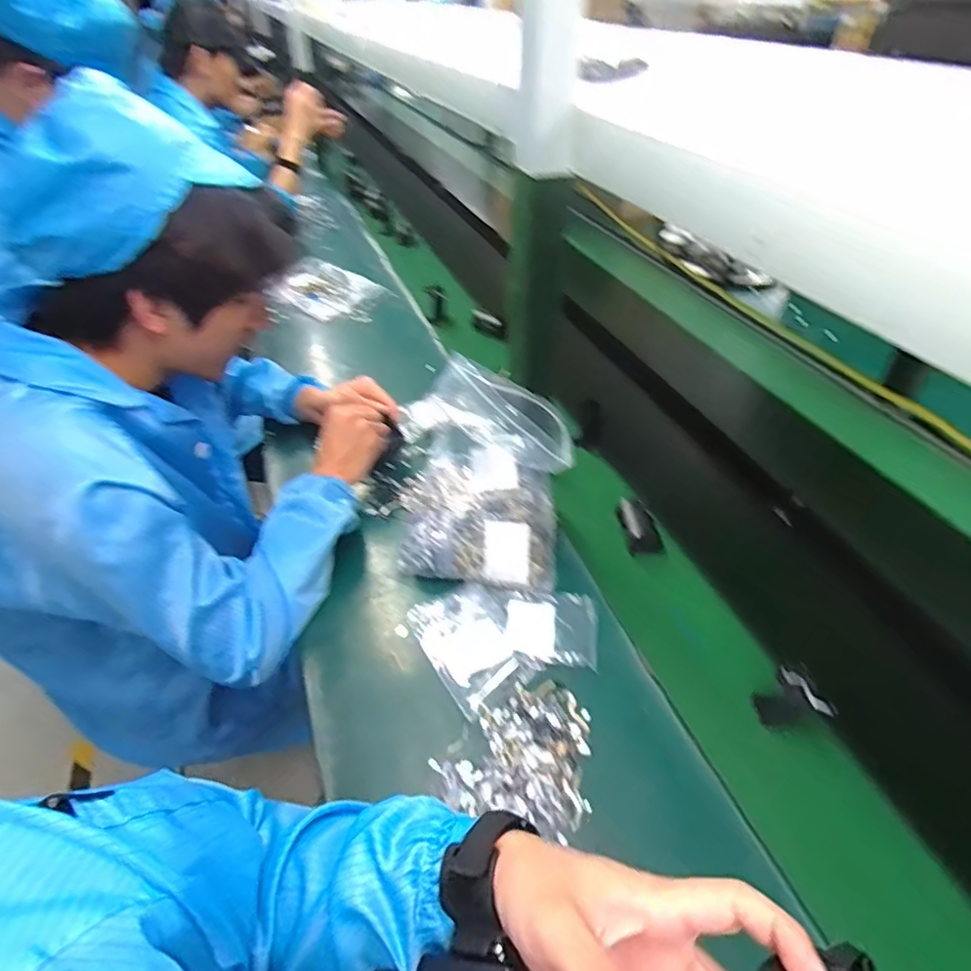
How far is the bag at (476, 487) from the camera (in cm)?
66.3
